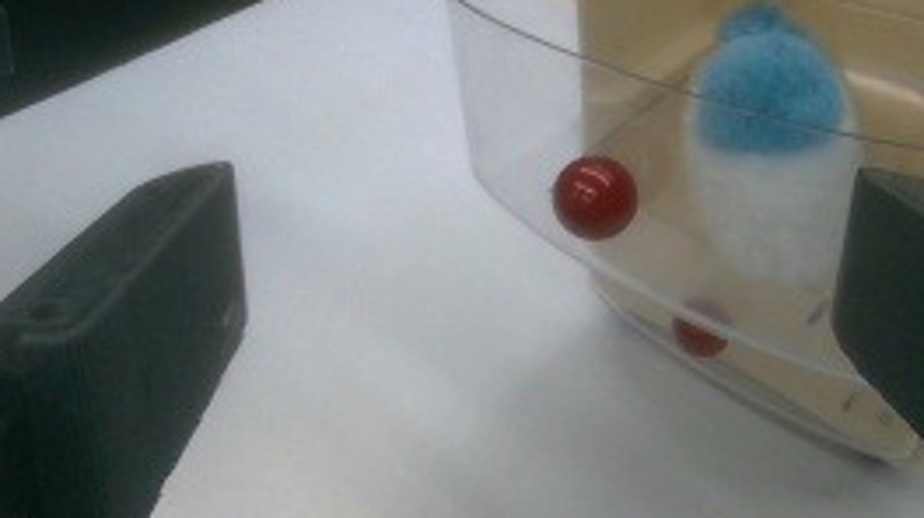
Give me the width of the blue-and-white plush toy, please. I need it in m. ~0.028 m
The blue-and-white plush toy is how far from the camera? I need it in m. ~0.135 m
